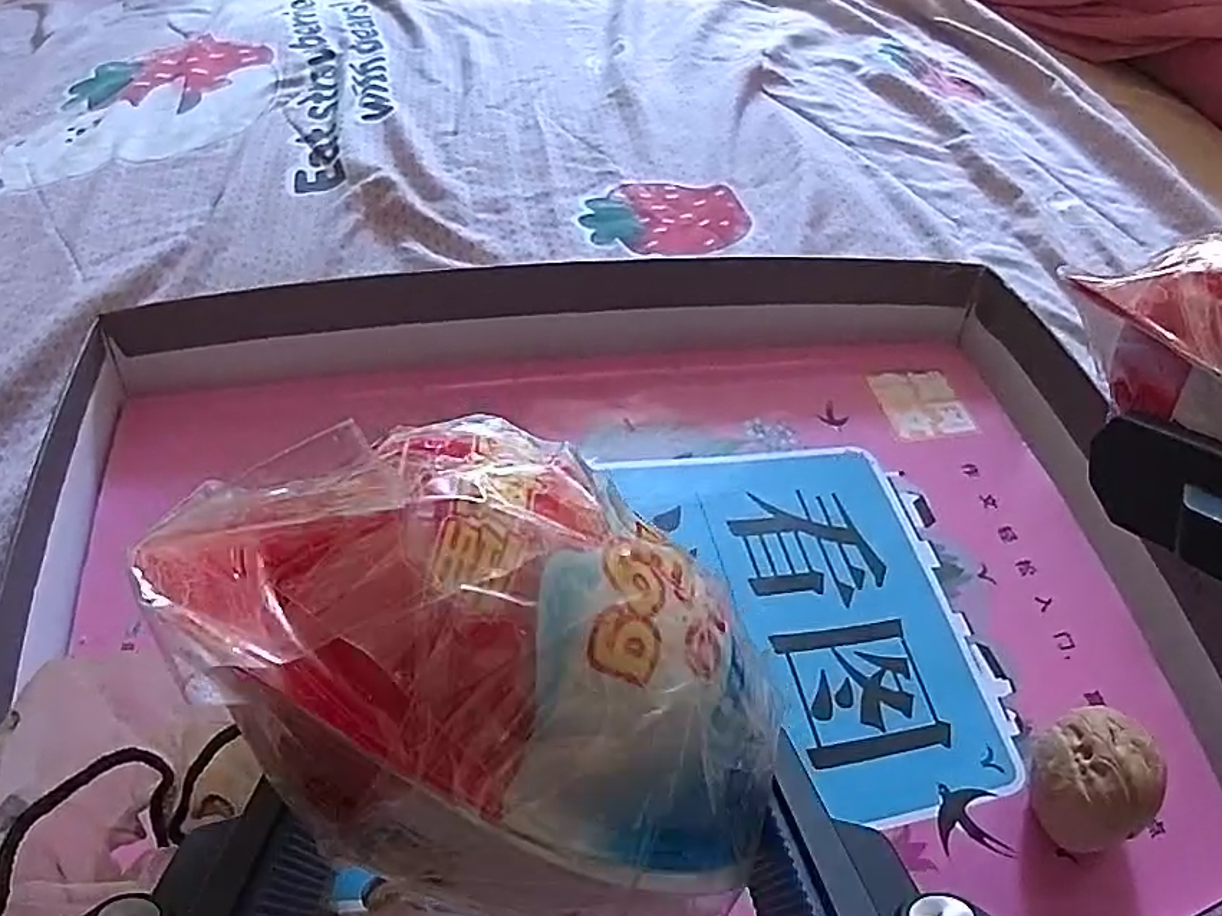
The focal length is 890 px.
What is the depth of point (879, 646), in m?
0.209
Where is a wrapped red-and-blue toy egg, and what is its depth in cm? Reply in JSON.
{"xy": [473, 666], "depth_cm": 7.8}
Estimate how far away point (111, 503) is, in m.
0.229
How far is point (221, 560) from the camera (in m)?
0.077
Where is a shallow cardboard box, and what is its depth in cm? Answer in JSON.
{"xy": [529, 295], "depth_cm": 26.7}
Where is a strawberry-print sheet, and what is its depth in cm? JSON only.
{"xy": [417, 106], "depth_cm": 38.9}
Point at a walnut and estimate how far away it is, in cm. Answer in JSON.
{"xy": [1097, 777], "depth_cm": 15.6}
